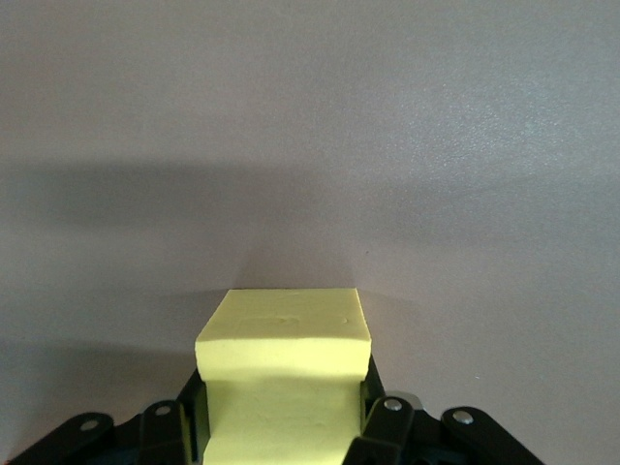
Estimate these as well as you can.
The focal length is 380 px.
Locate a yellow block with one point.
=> column 283, row 333
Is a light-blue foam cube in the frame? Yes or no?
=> No
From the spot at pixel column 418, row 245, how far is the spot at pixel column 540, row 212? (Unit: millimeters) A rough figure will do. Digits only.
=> 59
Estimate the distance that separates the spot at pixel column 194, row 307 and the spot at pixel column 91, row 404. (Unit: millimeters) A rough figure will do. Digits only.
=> 83
